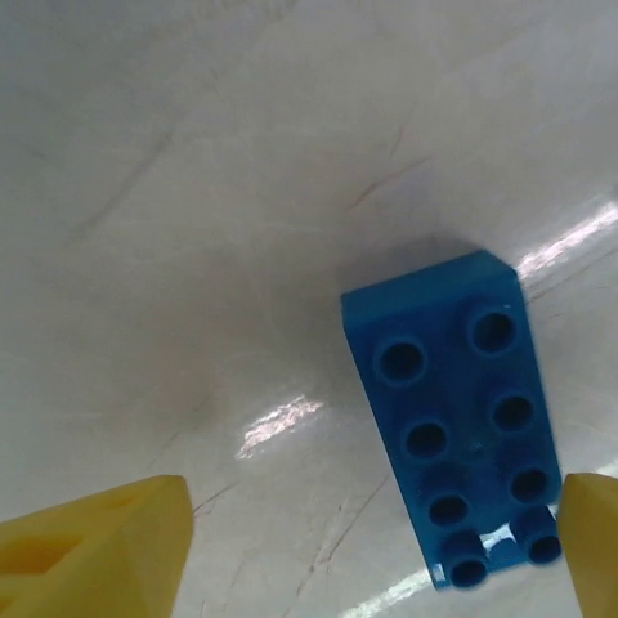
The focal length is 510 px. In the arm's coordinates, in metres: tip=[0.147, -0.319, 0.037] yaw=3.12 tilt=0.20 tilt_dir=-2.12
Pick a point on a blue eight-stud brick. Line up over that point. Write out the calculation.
Blue eight-stud brick: at (461, 412)
Spot straight below the gripper: (362, 439)
Offset right in the picture ≈ 0.017 m
Offset up in the picture ≈ 0.016 m
Picture right, in the arm's axes = (cos(yaw), sin(yaw)) = (cos(3.12), sin(3.12)) = (-1.000, 0.022)
Picture up, in the arm's axes = (-sin(yaw), cos(yaw)) = (-0.022, -1.000)
Move = offset right × picture right + offset up × picture up = 0.017 × (-1.000, 0.022) + 0.016 × (-0.022, -1.000) = (-0.017, -0.016) m
Goal = tip + move = (0.147, -0.319) + (-0.017, -0.016) = (0.130, -0.335) m
Distance to move = √((-0.017)² + (-0.016)²) = 0.023 m
Lined up already (within 0.02 m)? 0.023 ≥ 0.02, so no
